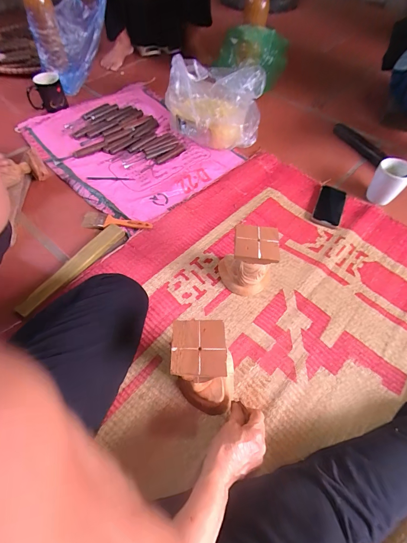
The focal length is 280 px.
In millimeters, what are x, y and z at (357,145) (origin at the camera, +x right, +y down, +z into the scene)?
(467, -382, 861)

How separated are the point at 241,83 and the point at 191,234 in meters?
0.482

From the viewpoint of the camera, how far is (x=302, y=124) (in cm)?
103.7

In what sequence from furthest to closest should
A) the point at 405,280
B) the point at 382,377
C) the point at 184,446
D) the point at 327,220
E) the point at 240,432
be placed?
the point at 327,220, the point at 405,280, the point at 382,377, the point at 184,446, the point at 240,432

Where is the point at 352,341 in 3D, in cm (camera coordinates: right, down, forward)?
(30.4, 14.4, 58.1)

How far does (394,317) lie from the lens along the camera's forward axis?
0.608 m

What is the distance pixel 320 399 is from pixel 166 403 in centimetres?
28.2

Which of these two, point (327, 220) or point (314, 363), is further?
point (327, 220)

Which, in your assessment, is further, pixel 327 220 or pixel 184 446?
pixel 327 220

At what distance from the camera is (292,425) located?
0.500 m

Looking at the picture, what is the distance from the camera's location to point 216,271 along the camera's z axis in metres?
0.651

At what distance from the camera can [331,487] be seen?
0.371 meters

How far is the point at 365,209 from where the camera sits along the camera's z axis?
76.3cm

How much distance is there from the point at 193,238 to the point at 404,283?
500 mm

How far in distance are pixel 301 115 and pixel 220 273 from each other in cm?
77.3

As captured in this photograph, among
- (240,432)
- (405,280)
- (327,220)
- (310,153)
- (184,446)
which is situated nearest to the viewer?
(240,432)

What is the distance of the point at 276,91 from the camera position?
100.1 centimetres

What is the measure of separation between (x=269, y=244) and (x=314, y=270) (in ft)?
0.743

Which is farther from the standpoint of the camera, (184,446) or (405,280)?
(405,280)

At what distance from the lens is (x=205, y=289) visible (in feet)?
2.074

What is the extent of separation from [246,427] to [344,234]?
0.530 m

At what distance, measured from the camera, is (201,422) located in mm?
498

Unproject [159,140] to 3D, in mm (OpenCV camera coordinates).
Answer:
(-135, -408, 881)
